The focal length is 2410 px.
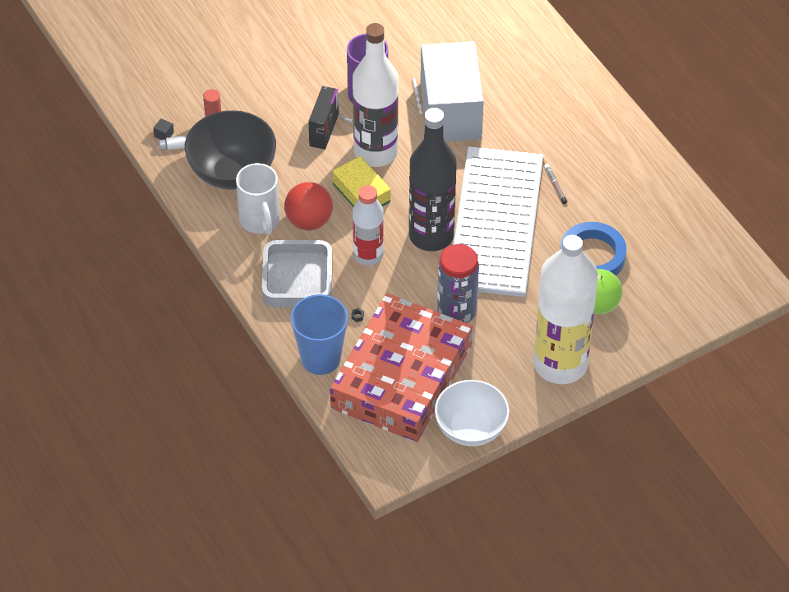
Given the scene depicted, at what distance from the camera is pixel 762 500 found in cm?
468.1

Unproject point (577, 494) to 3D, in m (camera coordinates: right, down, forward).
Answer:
(0.355, 0.386, 4.688)

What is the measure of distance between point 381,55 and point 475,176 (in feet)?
0.952

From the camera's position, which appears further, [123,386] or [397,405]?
[123,386]

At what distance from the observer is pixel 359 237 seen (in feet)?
12.974

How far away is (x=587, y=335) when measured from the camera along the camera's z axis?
12.415 feet

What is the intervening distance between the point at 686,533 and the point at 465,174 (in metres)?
0.955

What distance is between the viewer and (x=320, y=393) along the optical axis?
3.852 m

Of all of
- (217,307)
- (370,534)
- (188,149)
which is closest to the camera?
(188,149)

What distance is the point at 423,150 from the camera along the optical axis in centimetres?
385.9

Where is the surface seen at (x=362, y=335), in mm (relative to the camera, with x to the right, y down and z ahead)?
(-50, 62, 3849)

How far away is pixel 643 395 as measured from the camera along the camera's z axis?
4.828 m

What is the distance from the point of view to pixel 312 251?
401.5cm

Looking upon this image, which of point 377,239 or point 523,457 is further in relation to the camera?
point 523,457

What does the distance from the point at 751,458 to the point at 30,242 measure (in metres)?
1.558

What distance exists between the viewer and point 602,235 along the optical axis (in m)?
4.029

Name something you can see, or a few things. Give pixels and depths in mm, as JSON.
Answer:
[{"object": "pencil", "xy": [555, 182], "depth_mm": 4104}, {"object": "jar", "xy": [458, 283], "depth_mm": 3838}]

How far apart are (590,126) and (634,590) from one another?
0.934 metres
